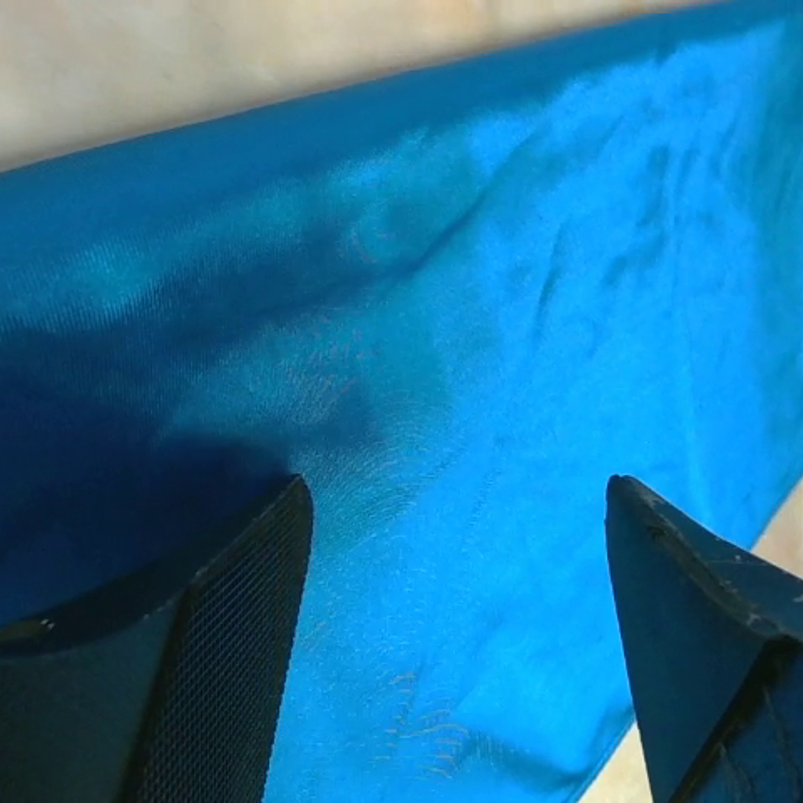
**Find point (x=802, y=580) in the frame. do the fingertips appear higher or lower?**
higher

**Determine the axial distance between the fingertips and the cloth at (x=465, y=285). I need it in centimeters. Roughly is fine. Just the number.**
6

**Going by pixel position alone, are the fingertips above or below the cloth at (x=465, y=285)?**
below

